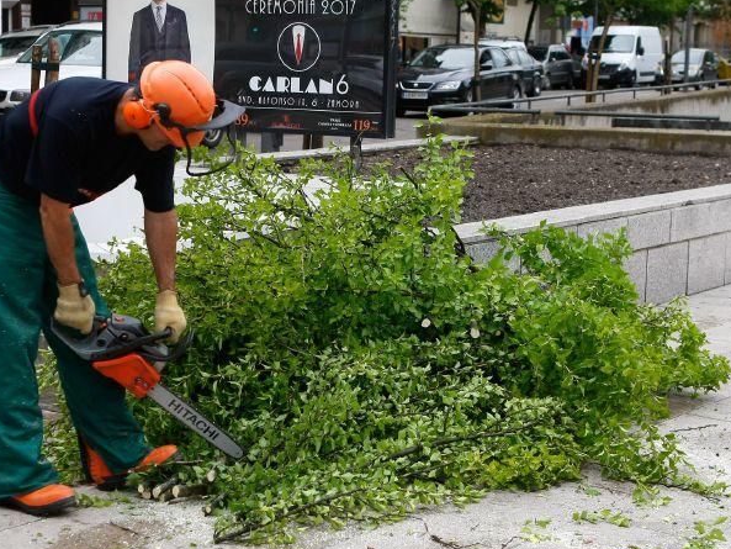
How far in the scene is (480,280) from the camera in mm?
6131

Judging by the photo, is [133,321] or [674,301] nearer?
[133,321]

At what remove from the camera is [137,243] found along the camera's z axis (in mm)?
5955

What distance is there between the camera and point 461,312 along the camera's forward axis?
5.96 m

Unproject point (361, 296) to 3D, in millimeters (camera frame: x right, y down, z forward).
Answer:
(-15, 91, 5805)

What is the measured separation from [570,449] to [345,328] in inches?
40.0

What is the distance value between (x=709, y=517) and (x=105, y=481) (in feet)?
7.24

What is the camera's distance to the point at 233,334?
219 inches

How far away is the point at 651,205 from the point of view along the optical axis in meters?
9.57

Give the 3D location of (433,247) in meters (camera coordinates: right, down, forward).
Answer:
(0.29, -0.12, 6.14)

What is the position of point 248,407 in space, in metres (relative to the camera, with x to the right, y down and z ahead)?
(-0.46, 0.52, 5.57)

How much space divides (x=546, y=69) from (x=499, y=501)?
42713 mm

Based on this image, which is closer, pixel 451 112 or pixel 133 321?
pixel 133 321

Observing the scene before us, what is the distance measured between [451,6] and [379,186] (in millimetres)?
49920

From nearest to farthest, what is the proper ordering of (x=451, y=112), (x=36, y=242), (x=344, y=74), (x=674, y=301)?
(x=36, y=242), (x=674, y=301), (x=344, y=74), (x=451, y=112)

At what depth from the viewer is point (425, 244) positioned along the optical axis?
622cm

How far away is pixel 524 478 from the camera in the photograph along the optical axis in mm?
5380

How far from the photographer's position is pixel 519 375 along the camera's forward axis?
592cm

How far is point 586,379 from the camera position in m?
5.81

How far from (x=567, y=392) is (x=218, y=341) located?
1447mm

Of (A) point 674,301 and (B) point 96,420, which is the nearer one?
(B) point 96,420

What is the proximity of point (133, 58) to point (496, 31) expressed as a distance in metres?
51.7

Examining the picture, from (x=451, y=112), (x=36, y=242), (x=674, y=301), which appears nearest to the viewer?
(x=36, y=242)
